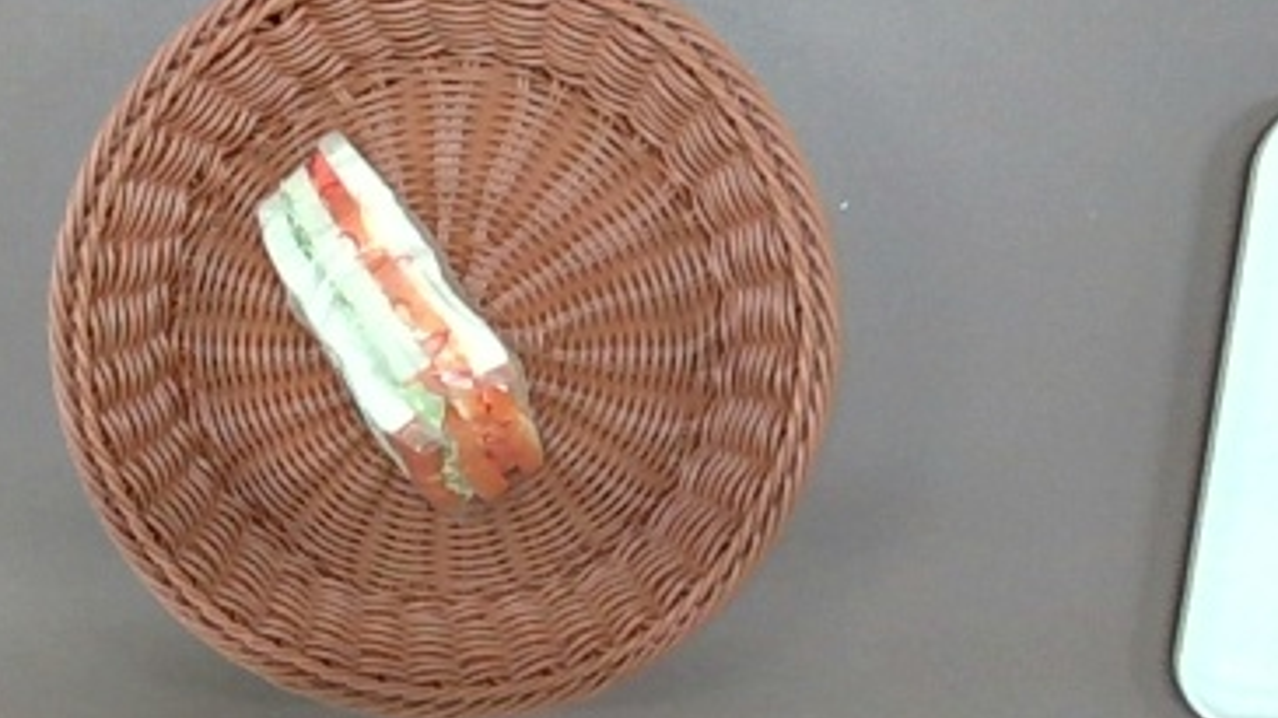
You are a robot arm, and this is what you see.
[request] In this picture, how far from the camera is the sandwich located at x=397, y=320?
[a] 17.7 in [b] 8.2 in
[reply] a
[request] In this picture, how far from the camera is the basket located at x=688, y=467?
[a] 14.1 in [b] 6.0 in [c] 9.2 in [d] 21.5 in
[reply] d
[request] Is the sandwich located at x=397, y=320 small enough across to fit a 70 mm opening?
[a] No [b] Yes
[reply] b
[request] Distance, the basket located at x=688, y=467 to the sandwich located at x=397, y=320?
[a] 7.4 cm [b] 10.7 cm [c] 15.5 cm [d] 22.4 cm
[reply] c
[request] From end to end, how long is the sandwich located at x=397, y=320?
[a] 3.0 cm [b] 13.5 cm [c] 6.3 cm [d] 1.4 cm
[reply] b
